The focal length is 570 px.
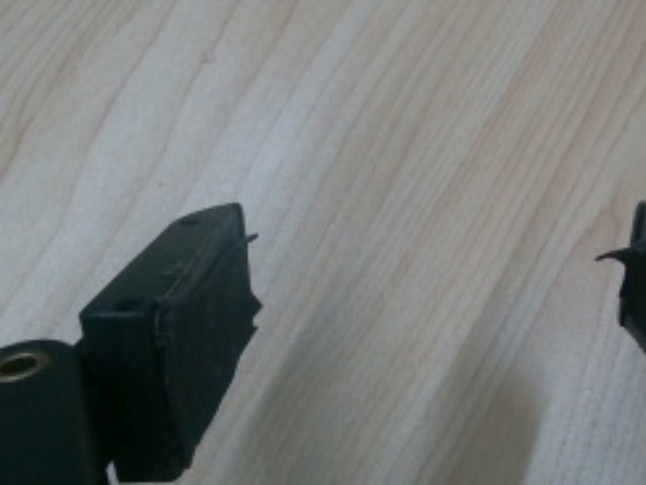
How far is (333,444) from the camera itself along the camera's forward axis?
113 millimetres

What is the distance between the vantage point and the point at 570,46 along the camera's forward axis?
0.164 meters

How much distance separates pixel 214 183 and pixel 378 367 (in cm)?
5.9

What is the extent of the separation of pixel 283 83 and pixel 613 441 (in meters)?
0.119

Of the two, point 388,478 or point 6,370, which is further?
point 388,478

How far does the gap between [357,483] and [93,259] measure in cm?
7.4

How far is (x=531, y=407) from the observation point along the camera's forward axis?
0.379ft

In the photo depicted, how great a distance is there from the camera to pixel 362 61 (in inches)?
6.30

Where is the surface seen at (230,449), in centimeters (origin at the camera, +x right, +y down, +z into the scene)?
(-1.7, 4.0, 11.3)

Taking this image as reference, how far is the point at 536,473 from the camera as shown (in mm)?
109

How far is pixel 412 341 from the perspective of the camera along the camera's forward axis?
0.401ft

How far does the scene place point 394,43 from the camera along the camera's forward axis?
16.3 cm

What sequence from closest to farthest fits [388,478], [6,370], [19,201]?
[6,370], [388,478], [19,201]

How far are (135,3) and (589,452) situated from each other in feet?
0.537

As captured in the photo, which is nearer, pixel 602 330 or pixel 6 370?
pixel 6 370

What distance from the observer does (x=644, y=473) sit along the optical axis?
0.357 feet

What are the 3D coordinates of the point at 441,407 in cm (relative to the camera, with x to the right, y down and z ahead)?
(2.5, 3.4, 11.6)

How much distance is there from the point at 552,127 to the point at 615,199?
26 millimetres

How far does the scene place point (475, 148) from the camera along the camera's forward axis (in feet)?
0.480

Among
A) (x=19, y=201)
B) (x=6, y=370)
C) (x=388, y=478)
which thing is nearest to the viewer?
(x=6, y=370)

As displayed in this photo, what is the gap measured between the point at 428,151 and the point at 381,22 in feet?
0.156

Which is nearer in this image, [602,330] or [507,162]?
[602,330]

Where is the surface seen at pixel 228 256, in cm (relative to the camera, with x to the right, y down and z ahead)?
(-1.4, 0.2, 9.1)
